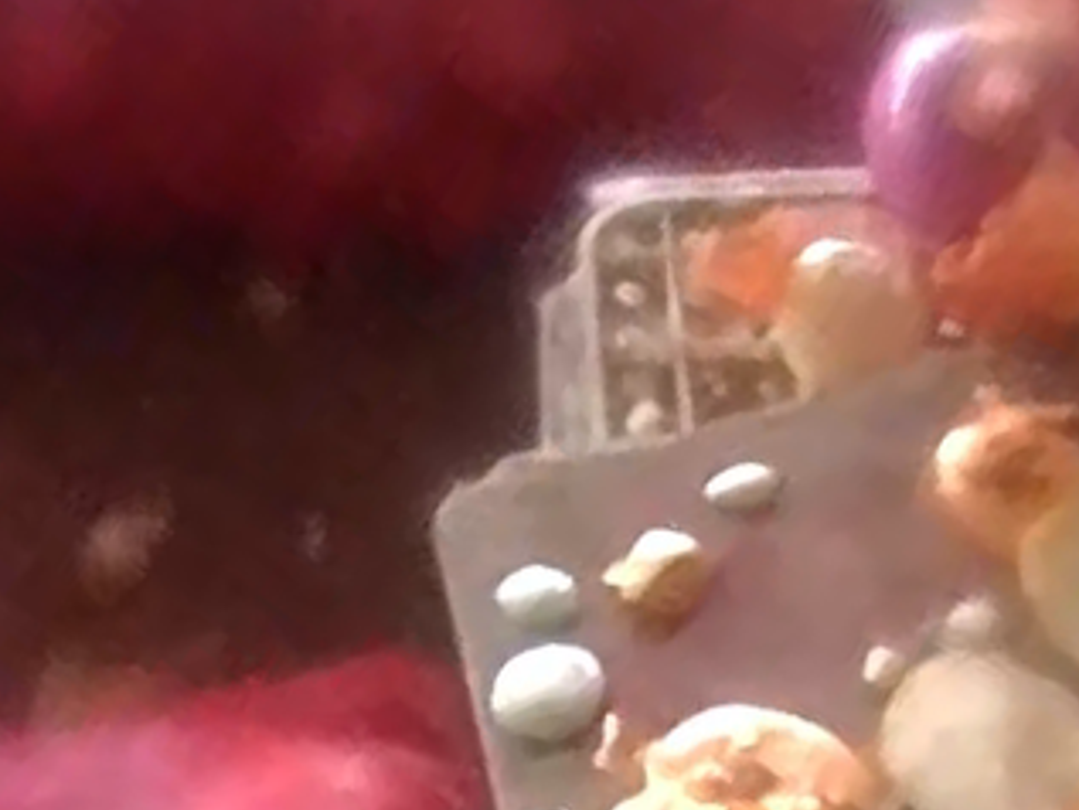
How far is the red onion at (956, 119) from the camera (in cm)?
61.0
